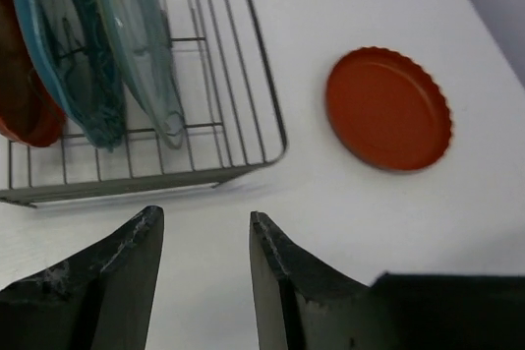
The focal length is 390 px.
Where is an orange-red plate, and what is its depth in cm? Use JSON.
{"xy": [388, 112], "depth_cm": 48.7}
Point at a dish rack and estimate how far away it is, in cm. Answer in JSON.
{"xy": [235, 136], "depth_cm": 43.1}
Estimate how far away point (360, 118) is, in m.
0.474
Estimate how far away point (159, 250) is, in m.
0.151
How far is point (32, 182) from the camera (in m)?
0.365
